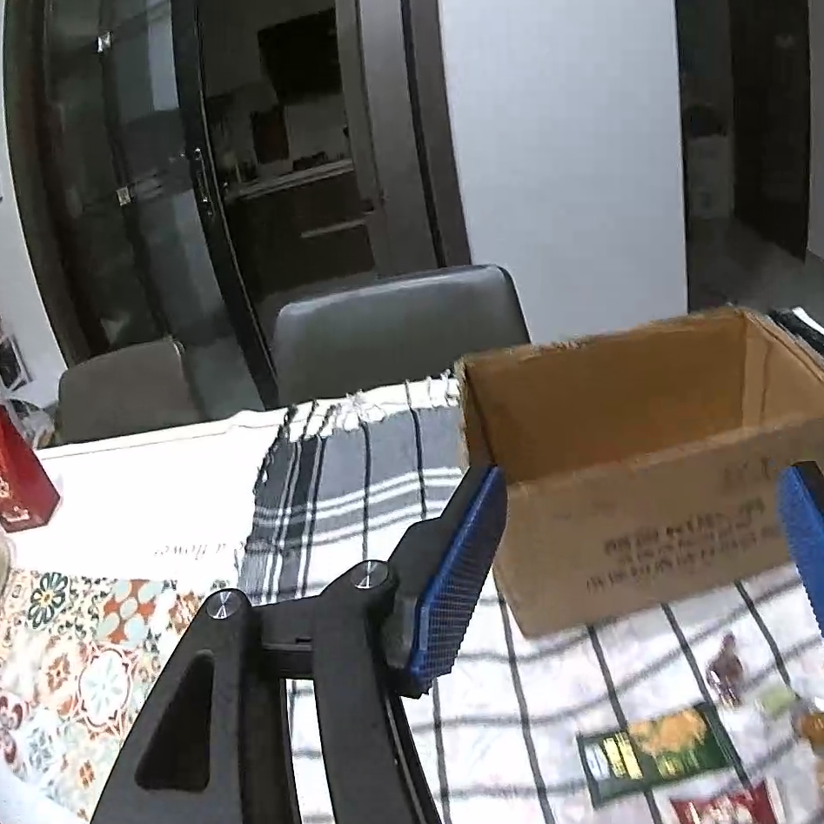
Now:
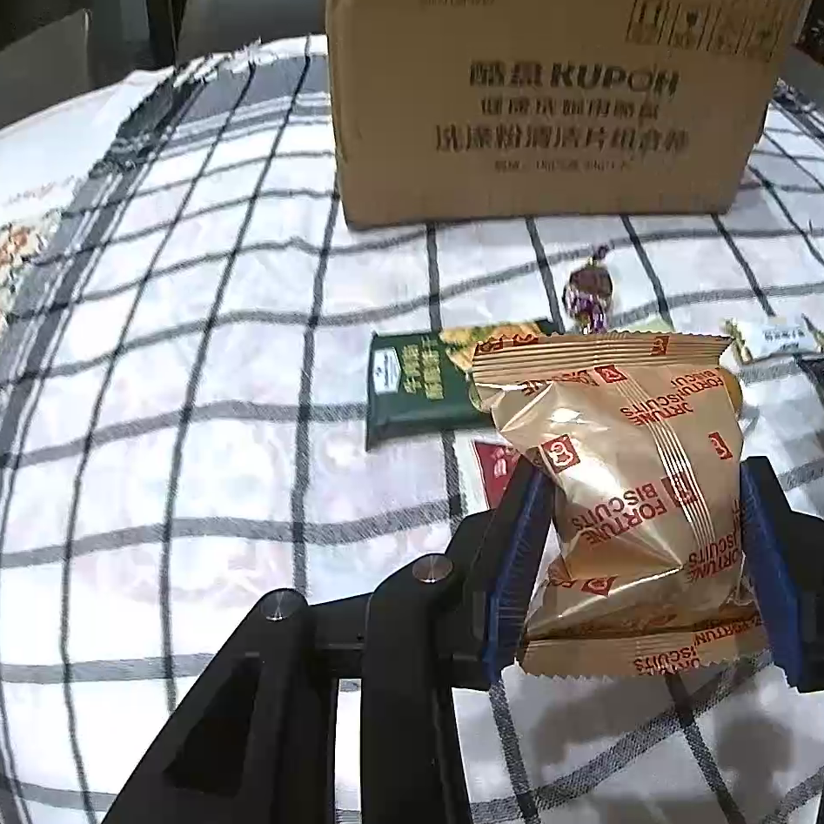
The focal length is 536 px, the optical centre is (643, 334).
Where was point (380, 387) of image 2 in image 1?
[596, 775]
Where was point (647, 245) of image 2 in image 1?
[760, 607]
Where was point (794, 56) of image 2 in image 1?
out of view
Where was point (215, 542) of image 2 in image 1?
out of view
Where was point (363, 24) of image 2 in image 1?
[516, 539]
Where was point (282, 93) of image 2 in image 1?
[406, 467]
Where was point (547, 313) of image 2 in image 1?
[699, 695]
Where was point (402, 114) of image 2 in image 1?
[557, 578]
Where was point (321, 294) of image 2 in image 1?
[524, 700]
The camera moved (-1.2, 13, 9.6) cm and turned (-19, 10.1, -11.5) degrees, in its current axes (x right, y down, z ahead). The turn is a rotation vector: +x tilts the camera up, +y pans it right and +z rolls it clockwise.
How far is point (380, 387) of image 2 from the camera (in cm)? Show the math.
Same point in image 1: (596, 775)
Lens distortion: too large to triangulate
Depth: about 18.7 cm
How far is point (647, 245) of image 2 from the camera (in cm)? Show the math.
Same point in image 1: (760, 607)
Lens distortion: too large to triangulate
Depth: about 29.9 cm
